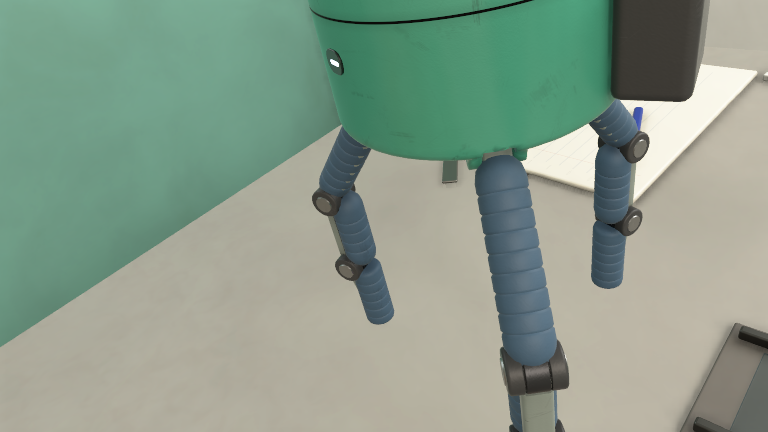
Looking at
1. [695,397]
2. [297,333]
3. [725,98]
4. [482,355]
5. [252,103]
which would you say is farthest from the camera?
[252,103]

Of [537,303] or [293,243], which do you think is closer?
[537,303]

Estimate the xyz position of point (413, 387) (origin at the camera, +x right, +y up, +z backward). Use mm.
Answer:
(25, -147, -488)

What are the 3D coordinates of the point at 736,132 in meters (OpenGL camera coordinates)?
(0.432, 0.102, -0.699)

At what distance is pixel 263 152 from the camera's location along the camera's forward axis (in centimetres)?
197.4

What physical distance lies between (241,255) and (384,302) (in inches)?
16.76

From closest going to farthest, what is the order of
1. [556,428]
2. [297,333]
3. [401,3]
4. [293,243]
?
[401,3] < [556,428] < [297,333] < [293,243]

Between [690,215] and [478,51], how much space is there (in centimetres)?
53.7

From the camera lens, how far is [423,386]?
0.49 m

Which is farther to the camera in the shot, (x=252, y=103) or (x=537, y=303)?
(x=252, y=103)

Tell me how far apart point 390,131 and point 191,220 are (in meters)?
1.78

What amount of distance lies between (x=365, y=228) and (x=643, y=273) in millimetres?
368

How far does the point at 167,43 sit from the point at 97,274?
697mm

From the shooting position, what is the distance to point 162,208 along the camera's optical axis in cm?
175.1

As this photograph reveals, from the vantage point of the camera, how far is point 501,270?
16.7 cm

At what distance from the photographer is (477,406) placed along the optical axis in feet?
1.51

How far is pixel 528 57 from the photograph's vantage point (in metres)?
0.15

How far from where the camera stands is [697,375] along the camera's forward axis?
44.4cm

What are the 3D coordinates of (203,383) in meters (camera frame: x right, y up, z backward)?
(-0.171, -0.158, -0.539)

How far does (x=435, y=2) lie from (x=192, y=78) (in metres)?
1.71

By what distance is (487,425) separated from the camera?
44.5cm

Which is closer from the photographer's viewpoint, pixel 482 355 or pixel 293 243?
pixel 482 355

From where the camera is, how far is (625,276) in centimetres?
54.3
